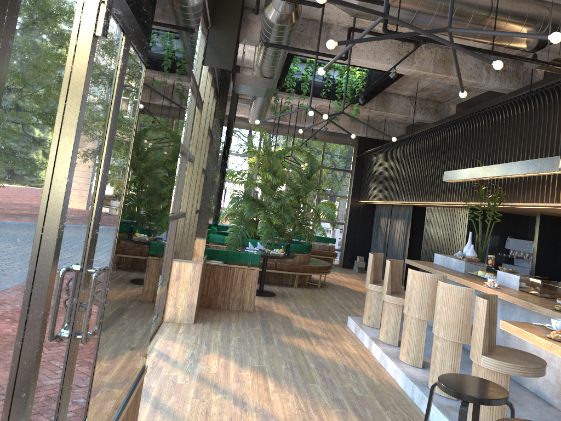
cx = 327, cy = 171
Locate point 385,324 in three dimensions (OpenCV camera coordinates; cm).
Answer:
(71, 185, 588)

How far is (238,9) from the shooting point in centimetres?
643

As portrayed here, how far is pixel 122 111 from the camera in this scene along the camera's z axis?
4.51 feet

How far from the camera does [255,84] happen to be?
737 cm

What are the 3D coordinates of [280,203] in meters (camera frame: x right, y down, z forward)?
(-0.97, 0.68, 10.26)

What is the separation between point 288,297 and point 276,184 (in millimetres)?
2874

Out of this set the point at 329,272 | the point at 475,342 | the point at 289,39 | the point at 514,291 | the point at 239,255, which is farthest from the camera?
the point at 329,272

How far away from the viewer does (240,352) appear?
5.23 m

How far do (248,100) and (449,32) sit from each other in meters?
10.0

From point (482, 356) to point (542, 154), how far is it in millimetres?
3403

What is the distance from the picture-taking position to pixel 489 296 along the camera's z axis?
13.0ft

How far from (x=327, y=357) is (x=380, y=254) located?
6.60 ft

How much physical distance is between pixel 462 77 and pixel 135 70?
23.0 feet

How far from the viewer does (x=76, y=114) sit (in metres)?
1.35

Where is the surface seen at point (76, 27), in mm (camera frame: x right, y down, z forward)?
(-703, -403, 1364)

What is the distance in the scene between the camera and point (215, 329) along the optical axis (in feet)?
19.7

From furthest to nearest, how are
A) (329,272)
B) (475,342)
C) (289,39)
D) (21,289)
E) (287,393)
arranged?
1. (329,272)
2. (289,39)
3. (287,393)
4. (475,342)
5. (21,289)

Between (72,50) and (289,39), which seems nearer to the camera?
(72,50)

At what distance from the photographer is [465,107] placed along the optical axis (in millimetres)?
10732

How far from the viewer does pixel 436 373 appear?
171 inches

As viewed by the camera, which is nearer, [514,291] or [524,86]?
[514,291]

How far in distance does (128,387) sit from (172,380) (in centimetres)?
254

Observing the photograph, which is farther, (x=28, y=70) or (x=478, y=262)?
(x=478, y=262)
